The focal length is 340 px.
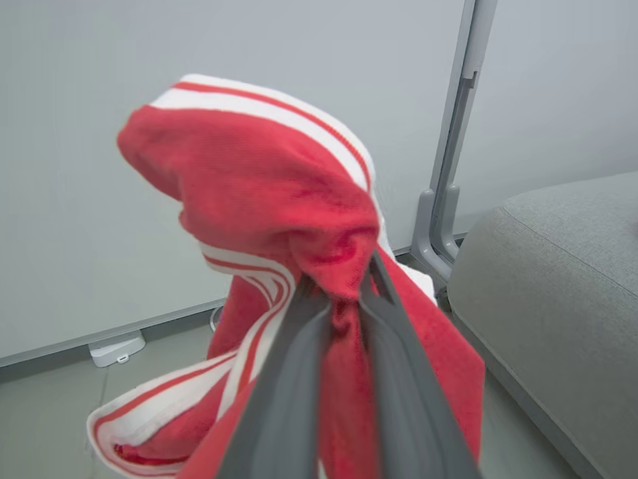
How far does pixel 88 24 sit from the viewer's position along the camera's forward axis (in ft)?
1.40

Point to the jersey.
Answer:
(272, 200)

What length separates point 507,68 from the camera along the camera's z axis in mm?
674

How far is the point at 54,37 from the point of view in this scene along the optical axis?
42.2 centimetres

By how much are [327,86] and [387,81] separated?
0.12 metres

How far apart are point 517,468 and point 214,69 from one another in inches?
30.77

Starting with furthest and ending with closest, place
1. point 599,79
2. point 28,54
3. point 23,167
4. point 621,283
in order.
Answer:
point 599,79, point 23,167, point 28,54, point 621,283

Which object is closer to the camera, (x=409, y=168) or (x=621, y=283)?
(x=621, y=283)

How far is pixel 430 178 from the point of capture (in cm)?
77.3

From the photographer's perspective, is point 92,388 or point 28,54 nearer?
point 28,54

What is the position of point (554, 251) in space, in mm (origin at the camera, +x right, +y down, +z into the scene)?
(328, 16, 429)

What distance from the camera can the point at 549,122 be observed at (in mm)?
804

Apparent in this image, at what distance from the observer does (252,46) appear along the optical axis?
50.0 centimetres

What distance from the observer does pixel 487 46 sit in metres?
0.63

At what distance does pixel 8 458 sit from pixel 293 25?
82.1 cm

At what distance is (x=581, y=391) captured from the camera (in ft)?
1.28

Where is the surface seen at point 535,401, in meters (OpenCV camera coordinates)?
(0.324, 0.245, 0.467)

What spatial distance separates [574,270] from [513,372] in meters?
0.20
